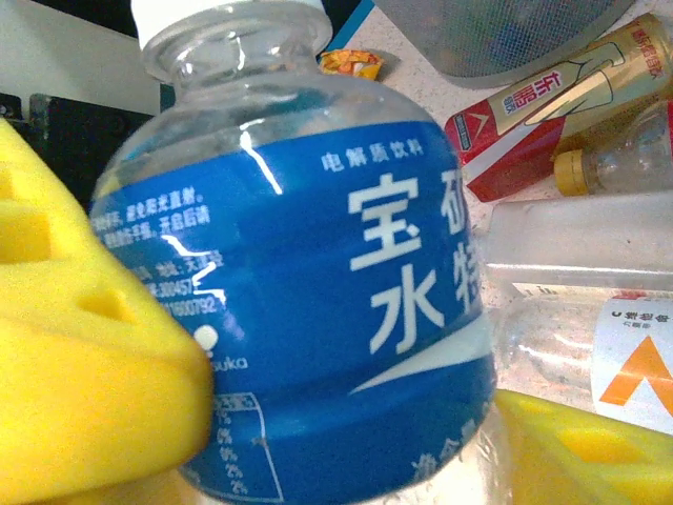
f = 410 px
If the camera wanted to lean toward the red-labelled bottle @ (515, 126), which way would it lean, left or right? right
Which border of the image, right or left, is nearer to the red-labelled bottle @ (515, 126)? right
If a depth map placed the red-labelled bottle @ (515, 126) at the distance where the blue-labelled bottle @ (315, 305) really is, would the mapped distance for the red-labelled bottle @ (515, 126) be too high or too low? too low
